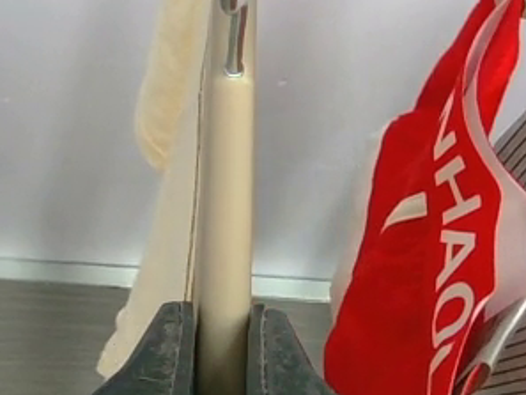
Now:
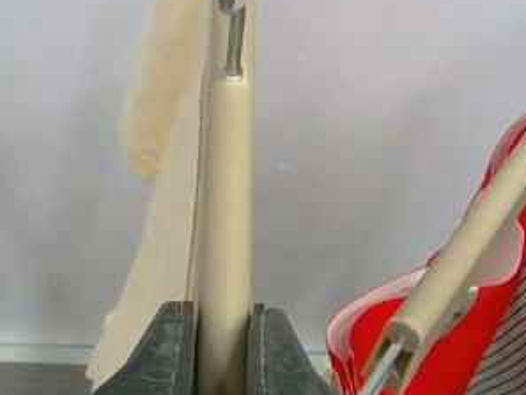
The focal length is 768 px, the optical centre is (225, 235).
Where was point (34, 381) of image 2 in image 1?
[0, 299]
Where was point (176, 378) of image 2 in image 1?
on the gripper
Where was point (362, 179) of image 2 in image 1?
[368, 100]
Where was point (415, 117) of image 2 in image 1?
[435, 33]
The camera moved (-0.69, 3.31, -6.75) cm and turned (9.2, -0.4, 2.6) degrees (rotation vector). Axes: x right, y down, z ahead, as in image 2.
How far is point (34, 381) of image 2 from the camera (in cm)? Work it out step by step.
Match in image 1: (0, 299)
Lens distortion: small
Without the rotation = (0, 299) rotated by (-9.2, 0.4, -2.6) degrees = (6, 436)
Parallax in y = 436 - 381 = 55 px
Pixels from centre = 436 - 235 = 201 px
Depth = (focal length · move down - pixels from centre · move ahead) / parallax = (768 · 3.31 - 201 · (-6.75)) / 55 = (2542.08 - (-1356.75)) / 55 = 3898.83 / 55 = 70.9 cm
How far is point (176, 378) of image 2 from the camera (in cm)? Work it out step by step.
Match in image 1: it moves with the camera, so can't triangulate
Depth ≈ 10.3 cm
